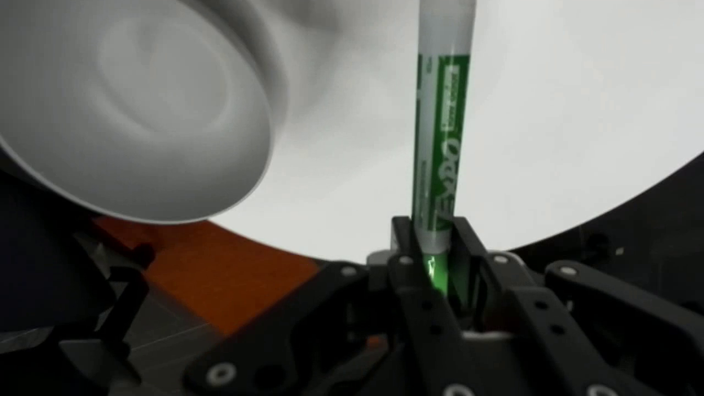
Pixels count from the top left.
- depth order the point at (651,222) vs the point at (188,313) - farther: the point at (188,313)
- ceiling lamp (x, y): no ceiling lamp in this image
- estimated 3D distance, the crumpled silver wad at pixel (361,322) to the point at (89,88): not visible
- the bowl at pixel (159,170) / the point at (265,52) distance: 5.0 inches
